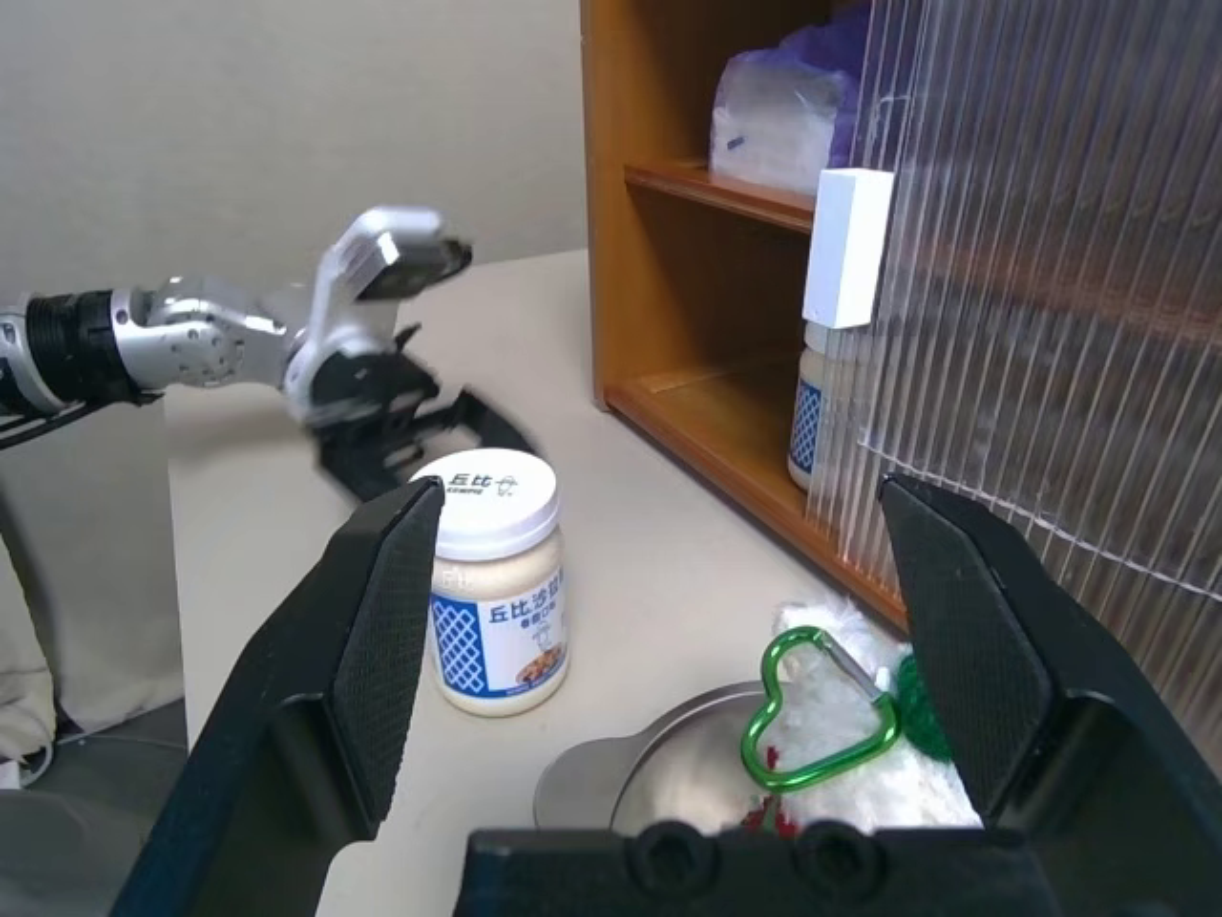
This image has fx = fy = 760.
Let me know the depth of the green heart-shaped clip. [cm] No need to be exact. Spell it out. twenty centimetres
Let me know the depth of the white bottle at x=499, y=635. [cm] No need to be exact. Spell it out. twenty-eight centimetres
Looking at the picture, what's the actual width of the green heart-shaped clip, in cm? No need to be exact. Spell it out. four centimetres
